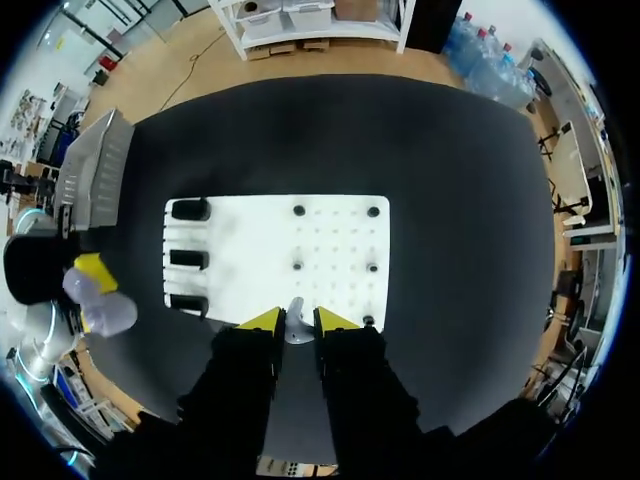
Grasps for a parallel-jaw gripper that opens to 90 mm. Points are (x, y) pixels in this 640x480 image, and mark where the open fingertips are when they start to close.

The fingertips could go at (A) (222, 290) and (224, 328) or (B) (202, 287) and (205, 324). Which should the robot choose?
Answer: B

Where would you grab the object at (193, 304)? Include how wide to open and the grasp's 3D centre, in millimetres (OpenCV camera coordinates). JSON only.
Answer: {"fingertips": [[193, 315], [195, 285]], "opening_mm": 44, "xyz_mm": [-146, 89, 238]}

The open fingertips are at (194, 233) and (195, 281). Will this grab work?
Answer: Yes

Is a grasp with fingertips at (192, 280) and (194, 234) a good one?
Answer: Yes

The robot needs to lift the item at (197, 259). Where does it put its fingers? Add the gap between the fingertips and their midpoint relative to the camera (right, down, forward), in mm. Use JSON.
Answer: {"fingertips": [[194, 273], [195, 241]], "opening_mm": 41, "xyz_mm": [-142, 32, 241]}

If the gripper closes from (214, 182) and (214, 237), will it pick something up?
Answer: Yes

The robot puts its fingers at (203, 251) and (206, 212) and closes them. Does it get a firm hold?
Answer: No

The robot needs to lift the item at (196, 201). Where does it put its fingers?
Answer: [[195, 229], [197, 193]]

